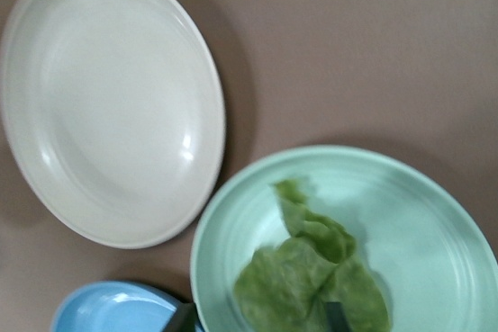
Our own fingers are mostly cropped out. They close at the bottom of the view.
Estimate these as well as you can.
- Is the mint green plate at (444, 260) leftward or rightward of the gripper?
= right
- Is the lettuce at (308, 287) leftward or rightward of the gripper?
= right
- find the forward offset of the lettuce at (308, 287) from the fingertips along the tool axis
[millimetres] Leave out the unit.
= 55
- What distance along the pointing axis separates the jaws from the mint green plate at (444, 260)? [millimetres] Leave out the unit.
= 46
